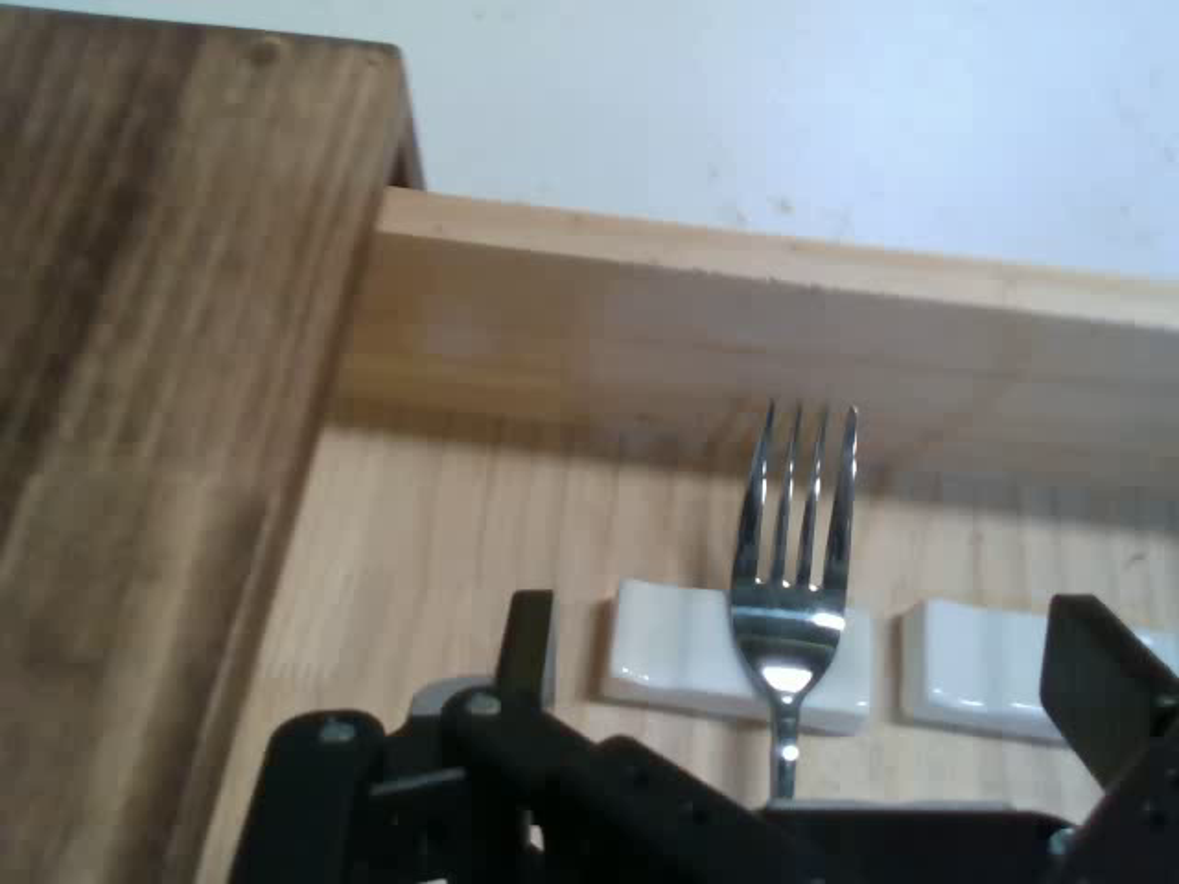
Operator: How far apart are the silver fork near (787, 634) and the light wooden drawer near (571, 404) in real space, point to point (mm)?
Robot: 97
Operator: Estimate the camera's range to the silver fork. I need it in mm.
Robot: 305
